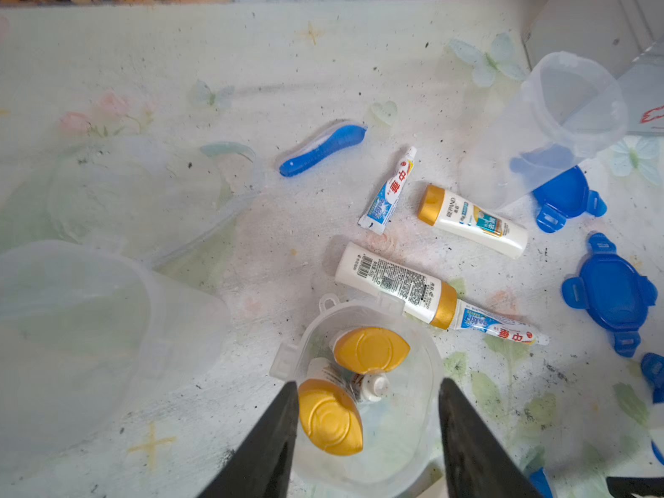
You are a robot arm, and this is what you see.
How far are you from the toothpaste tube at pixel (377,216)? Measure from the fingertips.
8.3 inches.
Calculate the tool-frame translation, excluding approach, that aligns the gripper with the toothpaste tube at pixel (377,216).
0.2 inches to the right and 1.0 inches down.
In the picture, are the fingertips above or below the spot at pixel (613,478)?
Above.
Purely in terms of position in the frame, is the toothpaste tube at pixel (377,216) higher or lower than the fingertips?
Higher.
